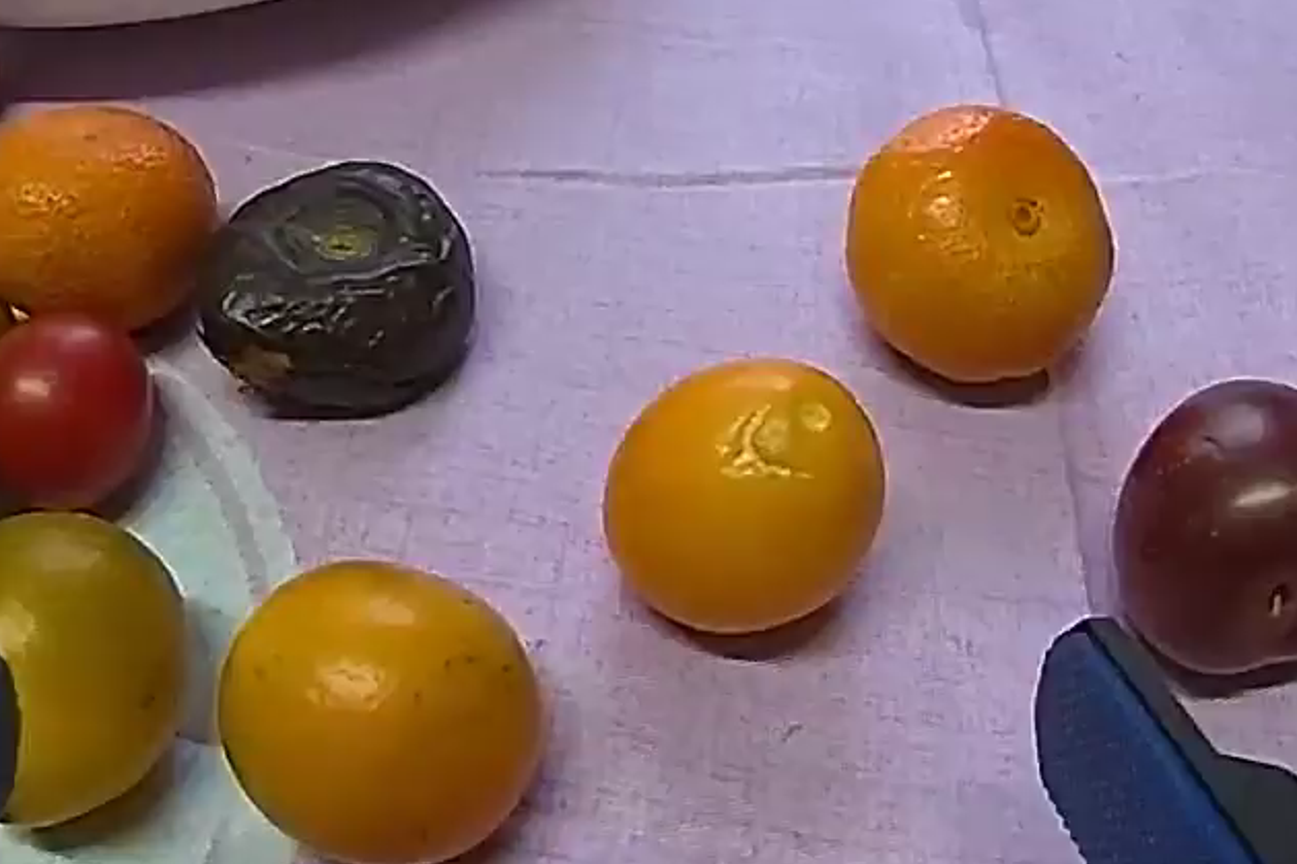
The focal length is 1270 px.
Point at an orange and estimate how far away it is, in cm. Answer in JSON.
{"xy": [382, 722], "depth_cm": 12.9}
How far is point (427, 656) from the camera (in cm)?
13.3
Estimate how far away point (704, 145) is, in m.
0.243
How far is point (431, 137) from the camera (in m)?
0.250
